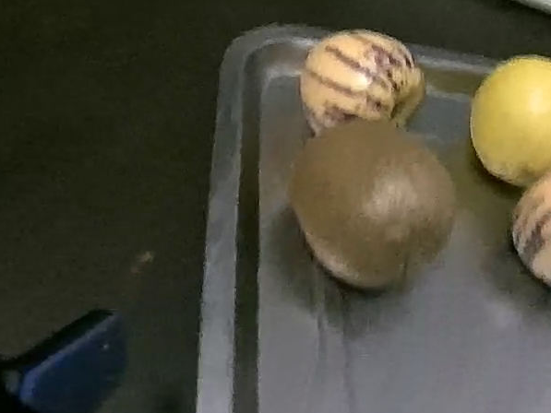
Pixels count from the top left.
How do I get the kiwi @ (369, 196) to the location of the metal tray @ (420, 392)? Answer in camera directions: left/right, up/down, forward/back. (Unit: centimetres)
Right by 1.9cm / down by 7.1cm / forward by 0.0cm
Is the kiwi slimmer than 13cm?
Yes
